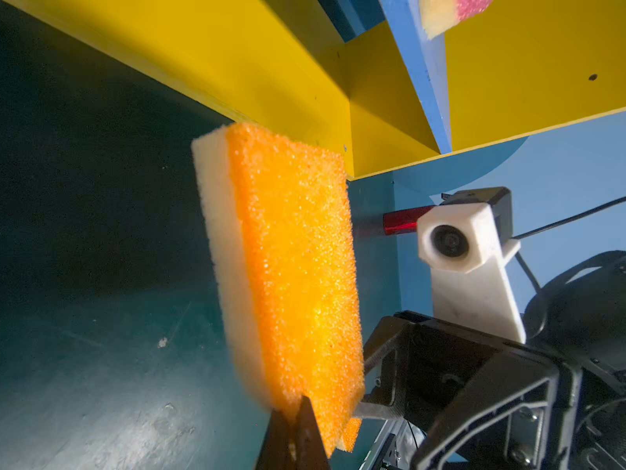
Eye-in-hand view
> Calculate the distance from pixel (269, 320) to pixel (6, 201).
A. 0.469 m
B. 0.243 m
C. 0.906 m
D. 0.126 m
D
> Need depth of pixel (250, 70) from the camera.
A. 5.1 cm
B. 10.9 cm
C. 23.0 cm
C
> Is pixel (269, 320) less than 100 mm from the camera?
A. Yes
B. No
A
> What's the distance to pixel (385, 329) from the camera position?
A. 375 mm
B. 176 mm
B
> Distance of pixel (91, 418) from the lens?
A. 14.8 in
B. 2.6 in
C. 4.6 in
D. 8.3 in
C
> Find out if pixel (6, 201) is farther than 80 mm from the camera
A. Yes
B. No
A
